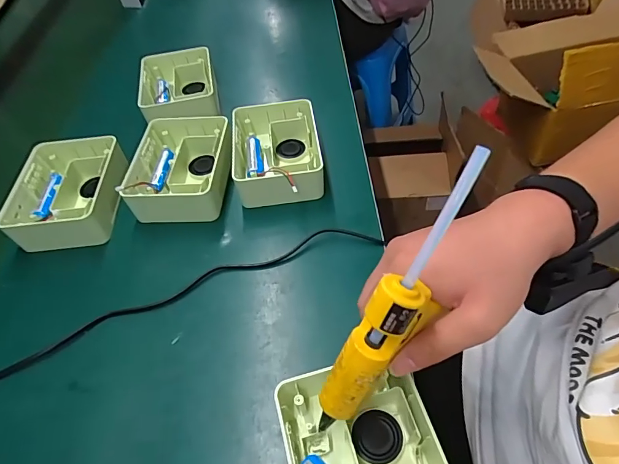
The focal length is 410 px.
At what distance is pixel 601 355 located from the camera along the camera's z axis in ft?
1.03

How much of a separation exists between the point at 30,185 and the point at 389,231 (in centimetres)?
89.1

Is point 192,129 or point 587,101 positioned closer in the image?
point 192,129

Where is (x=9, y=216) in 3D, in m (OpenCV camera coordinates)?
(-0.343, -0.018, 0.475)

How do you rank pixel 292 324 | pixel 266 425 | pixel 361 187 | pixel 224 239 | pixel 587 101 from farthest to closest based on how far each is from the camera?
pixel 361 187, pixel 587 101, pixel 224 239, pixel 292 324, pixel 266 425

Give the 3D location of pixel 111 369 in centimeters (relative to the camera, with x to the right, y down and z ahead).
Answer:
(-18.3, 12.7, 38.3)

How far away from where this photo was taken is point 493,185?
1.10 meters

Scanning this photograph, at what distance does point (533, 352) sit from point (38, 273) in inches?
21.00

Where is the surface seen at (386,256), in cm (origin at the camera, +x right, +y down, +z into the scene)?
(5.8, 1.9, 30.6)

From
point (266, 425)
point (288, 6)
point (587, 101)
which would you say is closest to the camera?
point (266, 425)

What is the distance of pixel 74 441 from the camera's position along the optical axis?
346 mm

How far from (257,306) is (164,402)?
0.12 meters

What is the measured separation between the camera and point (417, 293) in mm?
248

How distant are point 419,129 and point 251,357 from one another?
1070 millimetres

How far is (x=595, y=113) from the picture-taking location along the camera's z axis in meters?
0.83

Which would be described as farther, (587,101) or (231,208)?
(587,101)

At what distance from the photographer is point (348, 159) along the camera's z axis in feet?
3.74

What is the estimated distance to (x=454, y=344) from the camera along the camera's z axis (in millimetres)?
268

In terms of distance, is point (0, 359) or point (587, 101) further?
point (587, 101)

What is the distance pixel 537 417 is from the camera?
0.34 m

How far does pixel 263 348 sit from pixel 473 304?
0.20m

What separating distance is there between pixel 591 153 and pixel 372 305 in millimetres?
268

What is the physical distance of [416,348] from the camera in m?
0.28
